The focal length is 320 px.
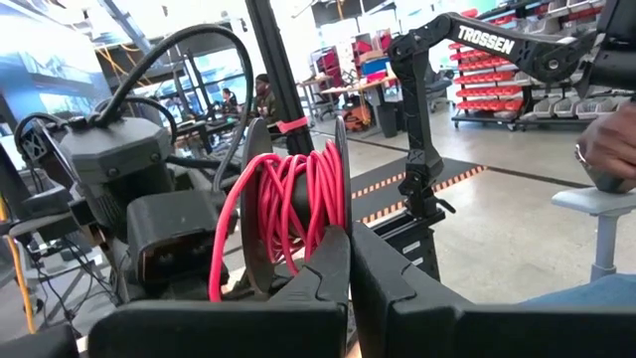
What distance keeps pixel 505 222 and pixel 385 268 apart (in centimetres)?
229.4

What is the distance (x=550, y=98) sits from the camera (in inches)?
126.37

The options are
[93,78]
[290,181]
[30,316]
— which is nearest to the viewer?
[290,181]

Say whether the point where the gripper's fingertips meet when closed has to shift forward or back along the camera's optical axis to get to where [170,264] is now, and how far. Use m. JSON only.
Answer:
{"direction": "forward", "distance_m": 0.081}

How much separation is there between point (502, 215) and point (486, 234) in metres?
0.26

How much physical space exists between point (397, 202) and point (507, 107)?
1994 mm

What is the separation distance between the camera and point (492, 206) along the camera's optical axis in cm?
226.1

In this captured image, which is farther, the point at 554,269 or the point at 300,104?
the point at 554,269

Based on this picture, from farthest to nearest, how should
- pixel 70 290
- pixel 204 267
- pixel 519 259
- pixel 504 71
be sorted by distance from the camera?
pixel 504 71, pixel 70 290, pixel 519 259, pixel 204 267

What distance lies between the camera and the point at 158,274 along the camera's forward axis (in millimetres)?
193

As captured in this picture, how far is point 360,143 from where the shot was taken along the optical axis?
5.03 metres

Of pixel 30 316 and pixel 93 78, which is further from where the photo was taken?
pixel 93 78

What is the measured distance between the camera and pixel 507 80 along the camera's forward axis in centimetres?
356.0

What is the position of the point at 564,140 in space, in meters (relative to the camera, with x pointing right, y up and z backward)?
(2.251, 0.384, -2.940)

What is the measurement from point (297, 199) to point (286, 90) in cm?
47.9

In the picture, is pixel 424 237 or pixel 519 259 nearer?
pixel 424 237

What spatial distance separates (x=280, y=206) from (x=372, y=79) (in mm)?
5269

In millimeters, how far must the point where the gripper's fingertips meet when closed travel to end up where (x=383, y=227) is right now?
677

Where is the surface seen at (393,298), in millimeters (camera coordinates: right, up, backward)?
(14, -22, -61)

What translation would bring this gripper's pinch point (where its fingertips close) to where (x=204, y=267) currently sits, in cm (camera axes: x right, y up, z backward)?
(-8.6, -3.6, -10.1)

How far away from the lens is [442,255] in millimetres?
1904

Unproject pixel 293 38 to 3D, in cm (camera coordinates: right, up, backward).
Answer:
(-47.8, 254.0, -566.8)

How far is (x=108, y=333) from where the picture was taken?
0.04 meters

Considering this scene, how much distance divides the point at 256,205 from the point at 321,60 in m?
6.01

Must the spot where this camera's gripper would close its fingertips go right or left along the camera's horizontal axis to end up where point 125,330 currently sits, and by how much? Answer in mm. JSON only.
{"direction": "left", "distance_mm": 31}

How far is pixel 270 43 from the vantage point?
543mm

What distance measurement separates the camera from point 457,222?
2201 millimetres
